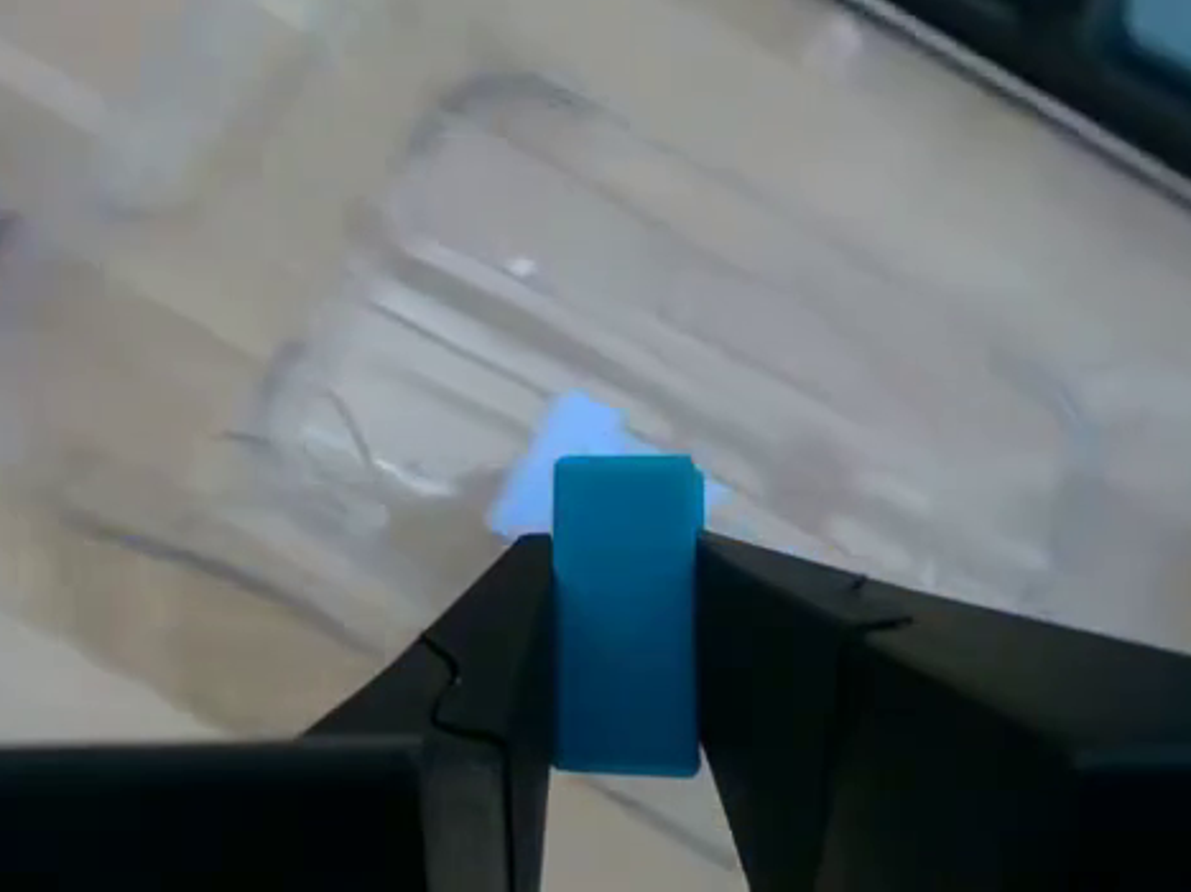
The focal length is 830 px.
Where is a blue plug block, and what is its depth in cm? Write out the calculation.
Location: (626, 495)
Endpoints: (628, 457), (628, 773)
Size in the image = 773 − 457 = 316 px
Actual size ≈ 3.6 cm
Distance from the camera = focal length × actual size / size in the image = 830 × 3.6 / 316 = 9.5 cm
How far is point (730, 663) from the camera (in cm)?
8.1
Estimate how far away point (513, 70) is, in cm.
25.3
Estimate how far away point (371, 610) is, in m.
0.233
